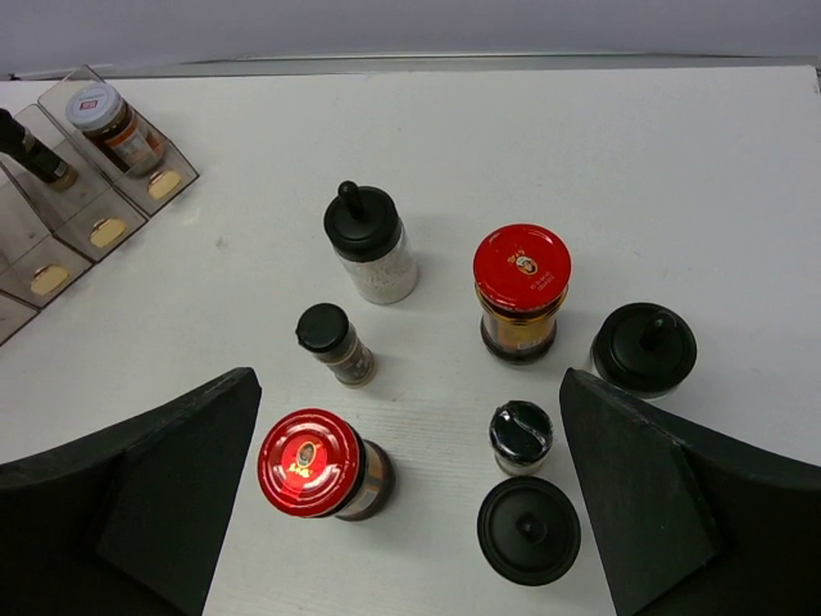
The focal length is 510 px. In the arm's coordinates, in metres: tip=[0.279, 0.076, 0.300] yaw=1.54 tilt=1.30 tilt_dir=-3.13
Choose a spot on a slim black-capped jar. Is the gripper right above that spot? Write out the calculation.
Slim black-capped jar: pixel (334, 340)
Where the gripper would land: (471, 482)
Error right in the picture ≈ -0.091 m
Error up in the picture ≈ 0.091 m
Picture right, in the arm's axes = (cos(yaw), sin(yaw)) = (cos(1.54), sin(1.54)) = (0.031, 1.000)
Picture up, in the arm's axes = (-sin(yaw), cos(yaw)) = (-1.000, 0.031)
Move = error right × picture right + error up × picture up = -0.091 × (0.031, 1.000) + 0.091 × (-1.000, 0.031) = (-0.094, -0.088) m
Goal = tip + move = (0.279, 0.076) + (-0.094, -0.088) = (0.185, -0.012) m
Length of the move = √((-0.094)² + (-0.088)²) = 0.129 m
Lined up (within 0.02 m)? 0.129 ≥ 0.02, so no
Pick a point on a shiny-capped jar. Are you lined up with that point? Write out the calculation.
Shiny-capped jar: pixel (521, 435)
Where the gripper would land: (471, 482)
Error right in the picture ≈ 0.038 m
Error up in the picture ≈ 0.017 m
Picture right, in the arm's axes = (cos(yaw), sin(yaw)) = (cos(1.54), sin(1.54)) = (0.031, 1.000)
Picture up, in the arm's axes = (-sin(yaw), cos(yaw)) = (-1.000, 0.031)
Move = error right × picture right + error up × picture up = 0.038 × (0.031, 1.000) + 0.017 × (-1.000, 0.031) = (-0.016, 0.039) m
Goal = tip + move = (0.279, 0.076) + (-0.016, 0.039) = (0.263, 0.115) m
Length of the move = √((-0.016)² + 0.039²) = 0.042 m
Lined up (within 0.02 m)? 0.042 ≥ 0.02, so no
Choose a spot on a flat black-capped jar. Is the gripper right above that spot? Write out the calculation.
Flat black-capped jar: pixel (529, 529)
Where the gripper would land: (471, 482)
Error right in the picture ≈ 0.037 m
Error up in the picture ≈ -0.039 m
Picture right, in the arm's axes = (cos(yaw), sin(yaw)) = (cos(1.54), sin(1.54)) = (0.031, 1.000)
Picture up, in the arm's axes = (-sin(yaw), cos(yaw)) = (-1.000, 0.031)
Move = error right × picture right + error up × picture up = 0.037 × (0.031, 1.000) + (-0.039) × (-1.000, 0.031) = (0.040, 0.036) m
Goal = tip + move = (0.279, 0.076) + (0.040, 0.036) = (0.319, 0.112) m
Length of the move = √(0.040² + 0.036²) = 0.054 m
Lined up (within 0.02 m)? 0.054 ≥ 0.02, so no
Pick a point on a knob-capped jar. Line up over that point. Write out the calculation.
Knob-capped jar: pixel (366, 238)
Where the gripper would land: (471, 482)
Error right in the picture ≈ -0.068 m
Error up in the picture ≈ 0.176 m
Picture right, in the arm's axes = (cos(yaw), sin(yaw)) = (cos(1.54), sin(1.54)) = (0.031, 1.000)
Picture up, in the arm's axes = (-sin(yaw), cos(yaw)) = (-1.000, 0.031)
Move = error right × picture right + error up × picture up = -0.068 × (0.031, 1.000) + 0.176 × (-1.000, 0.031) = (-0.178, -0.063) m
Goal = tip + move = (0.279, 0.076) + (-0.178, -0.063) = (0.101, 0.013) m
Length of the move = √((-0.178)² + (-0.063)²) = 0.189 m
Lined up before moving (within 0.02 m)? 0.189 ≥ 0.02, so no
